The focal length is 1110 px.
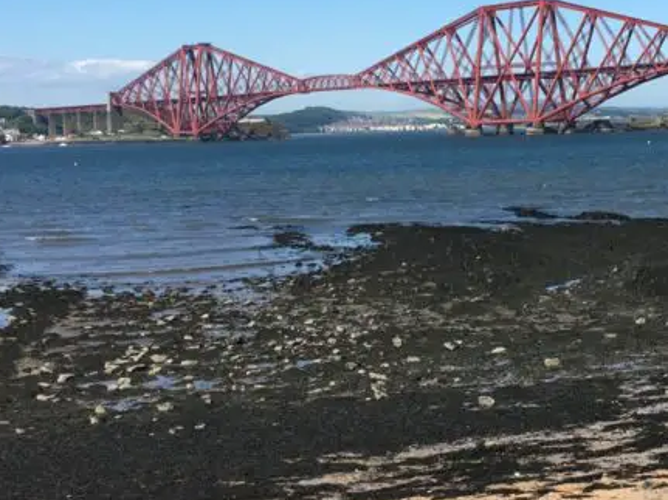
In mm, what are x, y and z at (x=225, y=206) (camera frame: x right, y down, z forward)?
(-4966, -2024, 53842)

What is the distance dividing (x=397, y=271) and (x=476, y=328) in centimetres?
820

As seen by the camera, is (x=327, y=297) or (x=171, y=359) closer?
(x=171, y=359)

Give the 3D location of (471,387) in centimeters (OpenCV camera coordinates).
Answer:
(174, 174, 1395)

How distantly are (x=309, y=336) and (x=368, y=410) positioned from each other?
5.37 metres

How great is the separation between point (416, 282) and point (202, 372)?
9.33 meters

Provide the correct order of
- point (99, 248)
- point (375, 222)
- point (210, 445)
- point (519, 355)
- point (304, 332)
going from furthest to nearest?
point (375, 222) > point (99, 248) > point (304, 332) > point (519, 355) > point (210, 445)

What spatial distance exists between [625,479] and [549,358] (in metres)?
5.99

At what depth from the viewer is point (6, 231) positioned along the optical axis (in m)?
44.3

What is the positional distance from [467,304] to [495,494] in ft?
38.9

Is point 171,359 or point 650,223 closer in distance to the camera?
point 171,359

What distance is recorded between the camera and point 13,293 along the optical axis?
25.5 metres

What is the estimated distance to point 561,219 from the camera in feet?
133

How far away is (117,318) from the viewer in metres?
21.4

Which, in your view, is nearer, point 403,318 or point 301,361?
point 301,361

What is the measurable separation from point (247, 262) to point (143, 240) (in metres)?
8.50

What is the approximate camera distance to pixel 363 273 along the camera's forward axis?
1046 inches

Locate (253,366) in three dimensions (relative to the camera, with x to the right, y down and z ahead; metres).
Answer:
(-1.10, 1.65, 16.08)

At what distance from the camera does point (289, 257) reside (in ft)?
102

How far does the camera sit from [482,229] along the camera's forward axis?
36.8 metres

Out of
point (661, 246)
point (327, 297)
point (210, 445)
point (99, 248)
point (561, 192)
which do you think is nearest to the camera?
point (210, 445)

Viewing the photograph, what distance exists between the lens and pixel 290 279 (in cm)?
2620

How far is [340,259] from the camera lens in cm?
3007
